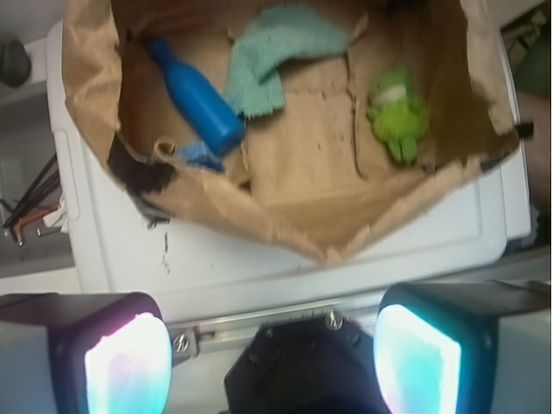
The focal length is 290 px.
The green animal at pixel (398, 112) is roughly 0.04 meters across.
The longest visible dimension of the green animal at pixel (398, 112) is 0.06 meters.
Measured from the camera, the green animal at pixel (398, 112) is 0.19 meters away.
